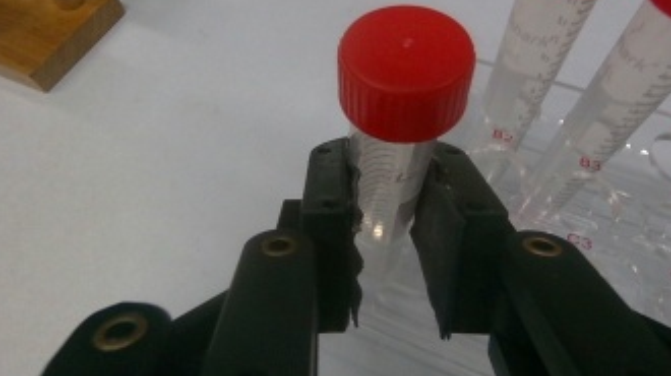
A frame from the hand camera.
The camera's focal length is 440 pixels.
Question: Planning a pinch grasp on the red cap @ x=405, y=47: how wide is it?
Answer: roughly 1.7 centimeters

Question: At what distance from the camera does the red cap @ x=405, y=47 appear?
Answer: roughly 6.0 centimeters

